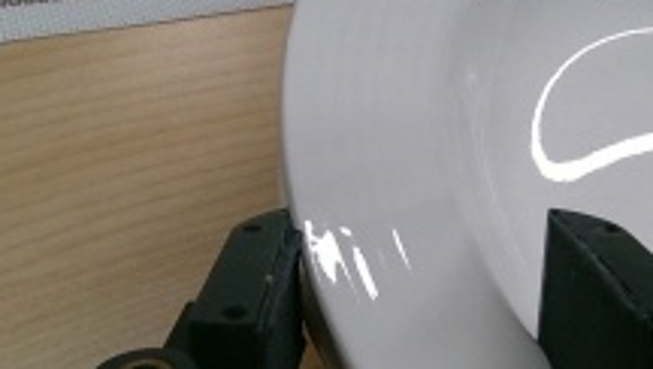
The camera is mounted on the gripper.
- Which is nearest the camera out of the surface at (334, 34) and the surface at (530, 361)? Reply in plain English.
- Measured from the camera, the closer of the surface at (334, 34) and the surface at (530, 361) is the surface at (530, 361).
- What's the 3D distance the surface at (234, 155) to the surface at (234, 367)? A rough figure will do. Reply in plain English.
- Between the surface at (234, 155) and the surface at (234, 367), the distance is 108 millimeters.
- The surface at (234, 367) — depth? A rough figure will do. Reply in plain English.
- The surface at (234, 367) appears at a camera distance of 69 millimeters.
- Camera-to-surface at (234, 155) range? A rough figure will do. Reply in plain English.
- The surface at (234, 155) has a depth from the camera of 173 millimeters.
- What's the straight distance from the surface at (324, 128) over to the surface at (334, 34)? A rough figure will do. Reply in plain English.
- Taking depth into account, the surface at (324, 128) and the surface at (334, 34) are 20 millimeters apart.
